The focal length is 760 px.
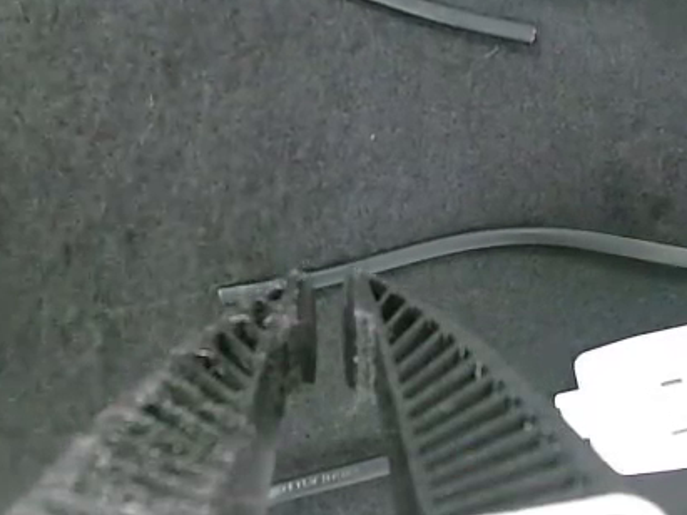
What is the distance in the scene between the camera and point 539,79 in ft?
0.641

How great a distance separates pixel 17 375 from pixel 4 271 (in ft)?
0.089

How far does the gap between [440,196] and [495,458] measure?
11.1cm

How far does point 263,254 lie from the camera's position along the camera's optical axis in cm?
19.9

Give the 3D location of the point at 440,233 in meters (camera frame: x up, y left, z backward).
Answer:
(0.006, -0.025, -0.197)

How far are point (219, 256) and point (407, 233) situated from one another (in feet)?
0.162

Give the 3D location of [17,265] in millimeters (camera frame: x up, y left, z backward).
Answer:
(-2, 85, -203)

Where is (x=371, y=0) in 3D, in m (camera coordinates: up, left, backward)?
(0.068, -0.007, -0.197)

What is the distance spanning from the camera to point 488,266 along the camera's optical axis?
0.196m

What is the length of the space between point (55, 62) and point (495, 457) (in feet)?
0.535

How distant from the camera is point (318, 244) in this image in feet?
0.652

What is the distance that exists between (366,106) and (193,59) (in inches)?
1.89

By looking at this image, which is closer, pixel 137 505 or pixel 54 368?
pixel 137 505

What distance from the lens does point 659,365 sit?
0.186 meters

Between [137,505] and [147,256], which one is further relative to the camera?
[147,256]

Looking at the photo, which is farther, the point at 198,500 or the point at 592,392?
the point at 592,392

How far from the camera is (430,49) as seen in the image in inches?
7.76

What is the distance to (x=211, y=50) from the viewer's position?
200 mm

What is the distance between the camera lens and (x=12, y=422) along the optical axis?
0.667 feet

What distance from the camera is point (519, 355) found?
0.196 m

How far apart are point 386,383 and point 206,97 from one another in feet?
0.382
